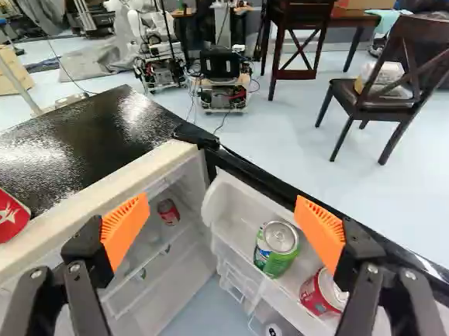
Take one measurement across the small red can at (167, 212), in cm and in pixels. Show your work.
Real size ≈ 5.9 cm
Opposite edges: (160, 216), (176, 208)
Size in pixels = √((176 − 160)² + (216 − 208)²) = 18 px
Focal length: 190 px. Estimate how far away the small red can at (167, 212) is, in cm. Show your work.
Distance = focal length × real size ÷ size in pixels = 190 × 5.9 ÷ 18 = 62.3 cm
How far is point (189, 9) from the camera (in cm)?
249.7
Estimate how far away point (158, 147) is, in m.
0.350
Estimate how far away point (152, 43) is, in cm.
207.1
